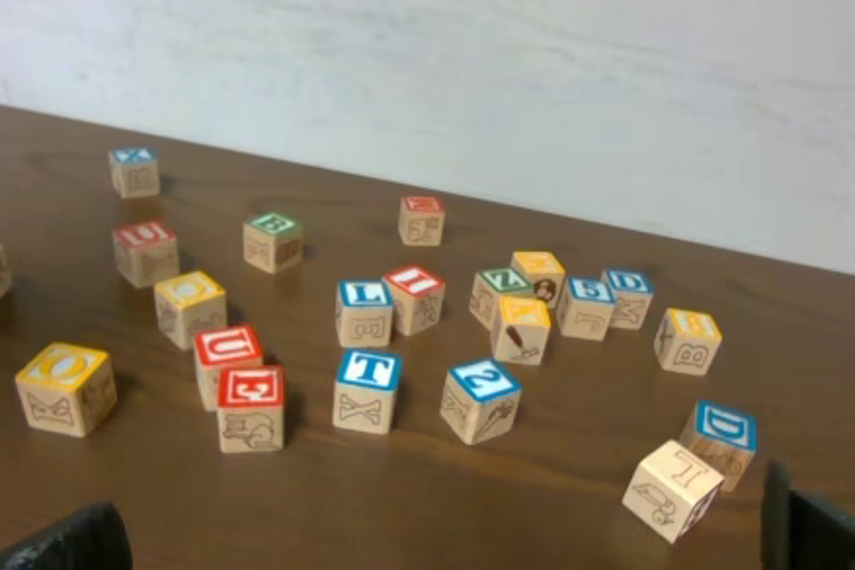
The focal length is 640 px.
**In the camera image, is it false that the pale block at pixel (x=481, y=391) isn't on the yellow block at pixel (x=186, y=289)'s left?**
no

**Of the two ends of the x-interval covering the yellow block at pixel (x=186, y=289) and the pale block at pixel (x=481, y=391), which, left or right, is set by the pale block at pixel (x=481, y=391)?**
right

